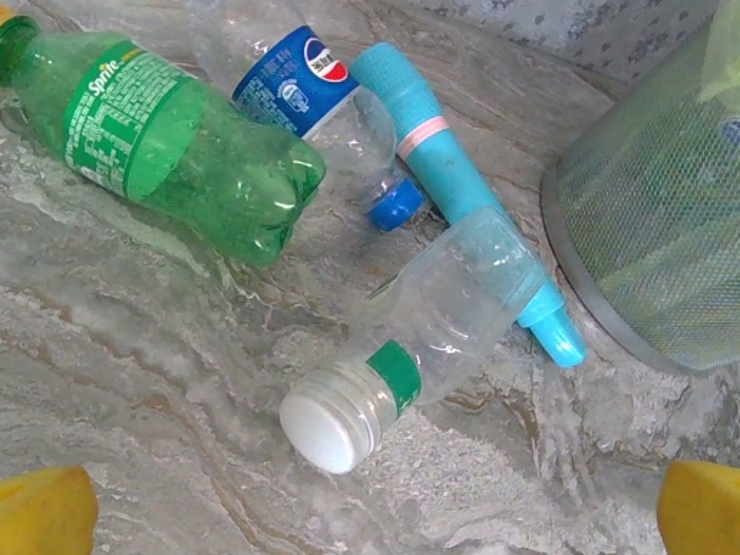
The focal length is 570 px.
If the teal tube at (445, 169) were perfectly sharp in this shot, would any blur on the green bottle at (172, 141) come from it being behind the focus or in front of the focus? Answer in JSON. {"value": "in front of the focus"}
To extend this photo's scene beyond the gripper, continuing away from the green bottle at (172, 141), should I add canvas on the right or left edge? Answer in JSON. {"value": "right"}
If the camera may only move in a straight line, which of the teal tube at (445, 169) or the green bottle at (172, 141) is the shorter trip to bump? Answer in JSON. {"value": "the green bottle"}
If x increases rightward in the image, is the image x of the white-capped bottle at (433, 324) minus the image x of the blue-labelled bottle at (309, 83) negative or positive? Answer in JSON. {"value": "positive"}
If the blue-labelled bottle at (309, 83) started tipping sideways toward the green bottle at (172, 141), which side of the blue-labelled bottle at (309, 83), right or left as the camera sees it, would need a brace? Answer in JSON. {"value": "left"}
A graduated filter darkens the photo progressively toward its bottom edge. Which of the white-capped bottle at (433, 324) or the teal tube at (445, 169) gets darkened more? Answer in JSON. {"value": "the white-capped bottle"}
